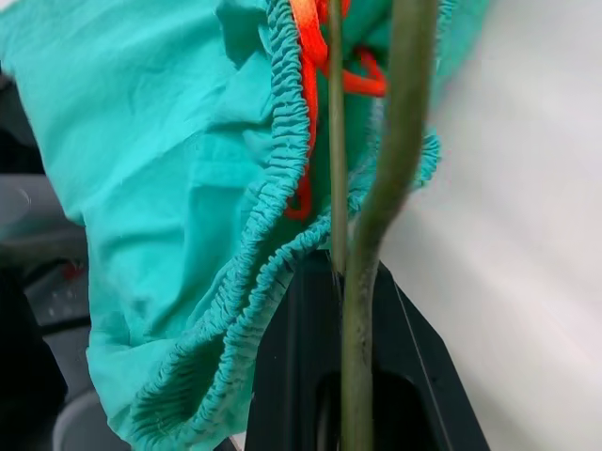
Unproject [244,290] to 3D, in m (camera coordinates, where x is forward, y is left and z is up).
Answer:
(0.090, 0.013, -0.016)

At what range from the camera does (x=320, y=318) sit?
0.064 meters

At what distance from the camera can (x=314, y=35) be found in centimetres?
8.9

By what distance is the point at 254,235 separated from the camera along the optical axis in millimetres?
90

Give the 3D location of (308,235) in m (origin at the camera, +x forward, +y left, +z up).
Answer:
(0.083, -0.003, -0.002)

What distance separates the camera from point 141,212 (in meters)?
0.160

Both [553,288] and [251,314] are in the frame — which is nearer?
[251,314]

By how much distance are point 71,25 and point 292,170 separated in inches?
7.56

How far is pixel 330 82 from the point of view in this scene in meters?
0.090

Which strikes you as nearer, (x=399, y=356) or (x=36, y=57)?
(x=399, y=356)

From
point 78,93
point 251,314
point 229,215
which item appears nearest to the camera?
point 251,314

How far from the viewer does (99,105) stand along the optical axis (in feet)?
0.611

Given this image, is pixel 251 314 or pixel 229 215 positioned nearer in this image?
pixel 251 314

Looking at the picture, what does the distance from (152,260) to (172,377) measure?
6.8 cm

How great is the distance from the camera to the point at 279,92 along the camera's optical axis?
0.092 meters

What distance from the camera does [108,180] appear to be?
17.5 centimetres

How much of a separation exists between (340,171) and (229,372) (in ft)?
0.177

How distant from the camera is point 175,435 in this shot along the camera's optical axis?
9.8 centimetres

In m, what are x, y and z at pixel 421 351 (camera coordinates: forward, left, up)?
(0.062, -0.021, -0.021)

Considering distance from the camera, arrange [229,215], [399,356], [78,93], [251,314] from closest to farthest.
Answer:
[399,356] < [251,314] < [229,215] < [78,93]

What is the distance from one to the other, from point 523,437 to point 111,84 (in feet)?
0.837

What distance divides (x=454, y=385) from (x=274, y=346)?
30 millimetres
